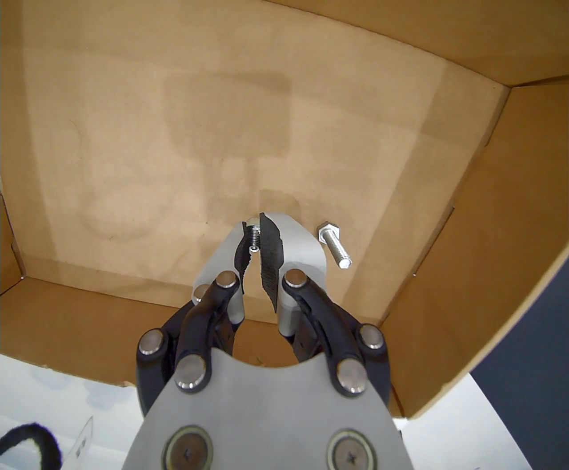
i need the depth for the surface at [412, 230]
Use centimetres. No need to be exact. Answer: Approximately 14 centimetres.
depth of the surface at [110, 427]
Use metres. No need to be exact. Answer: Approximately 0.29 metres.
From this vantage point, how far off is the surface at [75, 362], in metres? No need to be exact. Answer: Approximately 0.12 metres.
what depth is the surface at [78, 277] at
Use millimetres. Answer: Approximately 163 millimetres.
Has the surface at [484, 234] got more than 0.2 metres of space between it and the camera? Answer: No.
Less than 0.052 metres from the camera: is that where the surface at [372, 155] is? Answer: No.
